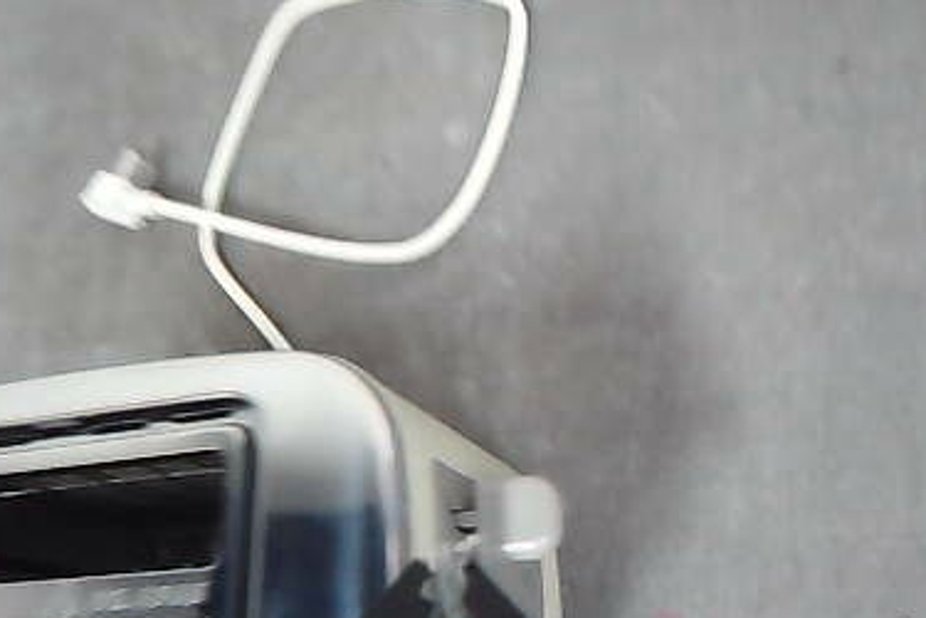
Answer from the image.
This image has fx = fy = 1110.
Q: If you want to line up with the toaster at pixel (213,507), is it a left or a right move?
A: left
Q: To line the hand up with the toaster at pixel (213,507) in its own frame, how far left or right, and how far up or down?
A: left by 8.1 centimetres, down by 10.4 centimetres
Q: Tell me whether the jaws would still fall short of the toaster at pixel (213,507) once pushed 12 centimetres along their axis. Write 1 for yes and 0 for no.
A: 1
